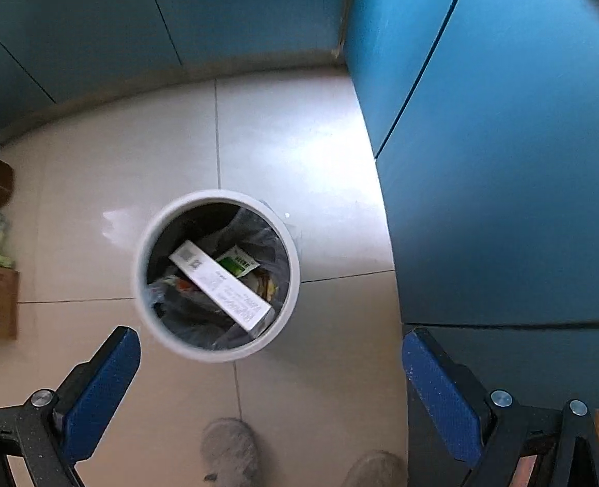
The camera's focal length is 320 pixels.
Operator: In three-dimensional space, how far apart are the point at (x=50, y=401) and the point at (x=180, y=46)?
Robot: About 77.6 cm, straight-line.
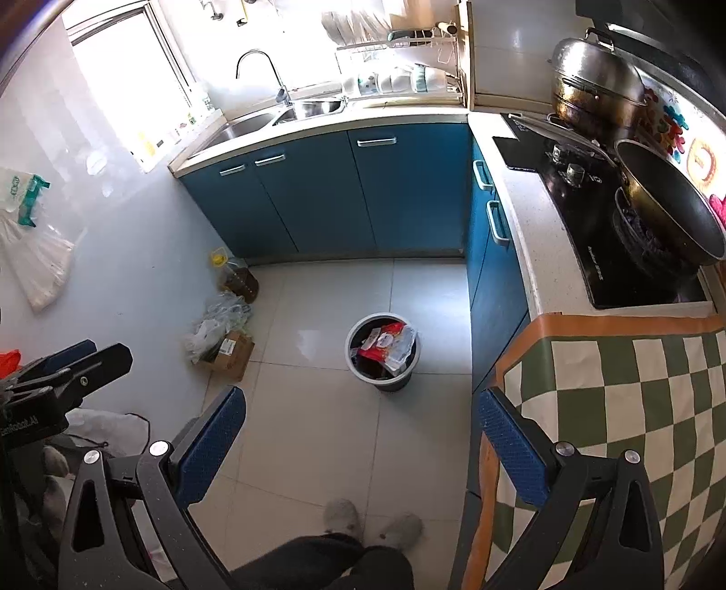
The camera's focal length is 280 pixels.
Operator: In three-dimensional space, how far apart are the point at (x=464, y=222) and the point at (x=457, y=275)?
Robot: About 26.9 cm, straight-line.
